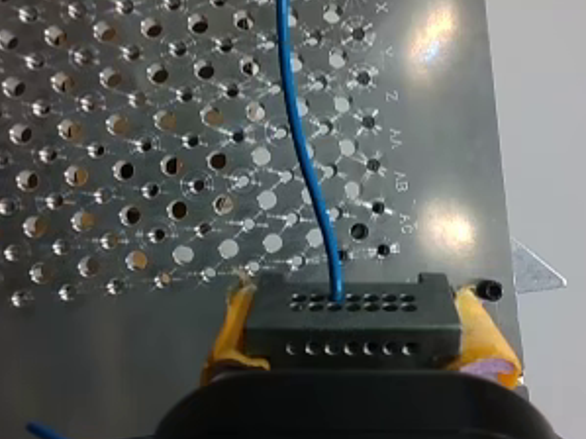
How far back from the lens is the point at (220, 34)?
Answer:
26.7 centimetres
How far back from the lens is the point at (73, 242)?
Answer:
26.6 centimetres
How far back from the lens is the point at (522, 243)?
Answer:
29.2 centimetres
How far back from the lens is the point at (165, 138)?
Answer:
26.7 centimetres
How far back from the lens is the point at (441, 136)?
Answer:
27.3 centimetres
